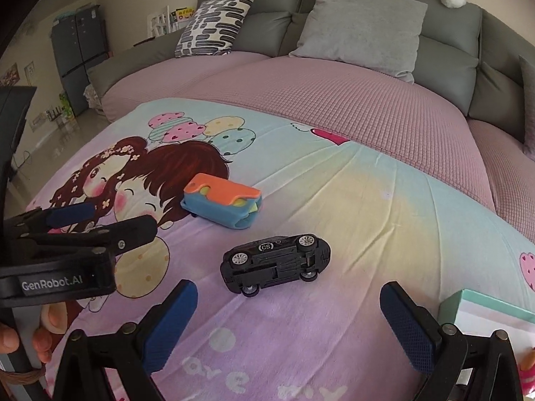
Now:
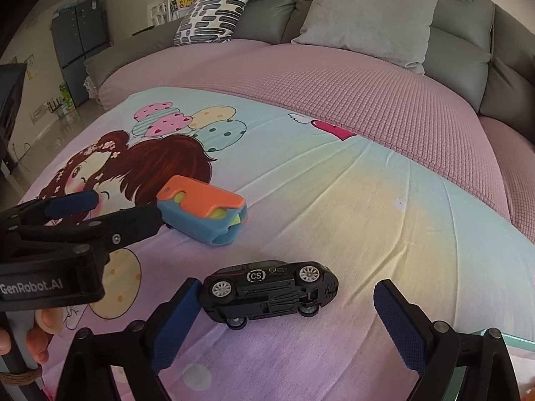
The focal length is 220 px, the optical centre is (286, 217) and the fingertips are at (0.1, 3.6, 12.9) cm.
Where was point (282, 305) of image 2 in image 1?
[287, 271]
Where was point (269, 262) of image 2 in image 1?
[276, 237]
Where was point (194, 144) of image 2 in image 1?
[211, 149]
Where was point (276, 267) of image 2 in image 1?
[281, 240]
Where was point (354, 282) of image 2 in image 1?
[351, 255]
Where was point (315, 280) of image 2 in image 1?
[310, 245]
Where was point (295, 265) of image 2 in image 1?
[296, 236]
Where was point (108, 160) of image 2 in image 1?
[128, 162]
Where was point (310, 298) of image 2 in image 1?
[309, 264]
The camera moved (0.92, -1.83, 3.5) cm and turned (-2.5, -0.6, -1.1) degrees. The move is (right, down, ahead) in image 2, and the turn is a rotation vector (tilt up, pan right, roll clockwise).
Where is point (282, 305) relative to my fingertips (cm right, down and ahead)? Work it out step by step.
In image 1: (287, 271)
Lens distortion: too large to triangulate
Depth ≈ 11.0 cm
Right of the camera ≈ -0.2 cm
Down from the camera ≈ 4.6 cm
From the fingertips = (right, down, depth) - fingertips = (-0.2, 4.6, 11.0) - (0.1, 3.6, 12.9) = (-0.3, 1.0, -1.9) cm
Between the fingers? yes
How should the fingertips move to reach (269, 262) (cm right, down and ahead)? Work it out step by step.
In image 1: (276, 237)
Lens distortion: small
With the camera's turn undone = (276, 237) rotated by (2.5, 0.6, 1.1) degrees = (278, 227)
Parallax in y = 227 - 262 = -35 px
Pixels from centre = 227 - 217 = 10 px
Depth = (focal length * move down - pixels from centre * move ahead) / parallax = (220 * (-1.83) - 10 * 3.5) / (-35) = (-402.6 - 35) / (-35) = -437.6 / (-35) = 12.5 cm
Right of the camera = (x - centre x) * depth / focal length = (269 - 286) * 12.5 / 220 = -1.0 cm
Down from the camera = (y - centre y) * depth / focal length = (262 - 217) * 12.5 / 220 = 2.6 cm
From the fingertips = (right, down, depth) - fingertips = (-1.0, 2.6, 12.5) - (0.1, 3.6, 12.9) = (-1.1, -1.0, -0.4) cm
Between the fingers? maybe
